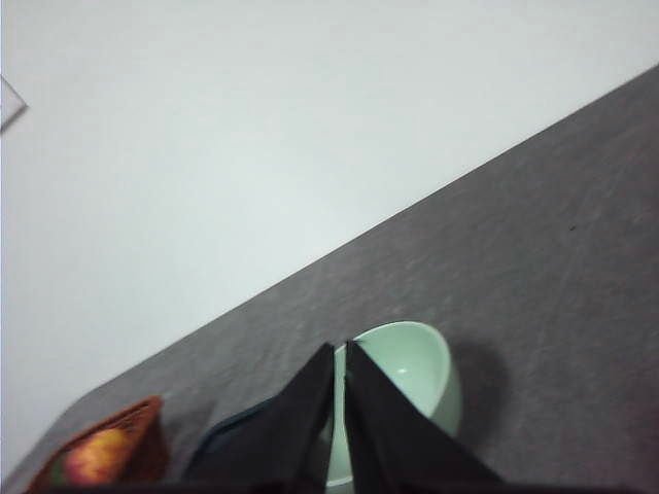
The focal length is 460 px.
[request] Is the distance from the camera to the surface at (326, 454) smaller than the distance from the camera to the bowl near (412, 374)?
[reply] Yes.
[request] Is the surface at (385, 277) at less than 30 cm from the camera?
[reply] No.
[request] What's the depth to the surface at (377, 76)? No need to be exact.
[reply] 66 cm.
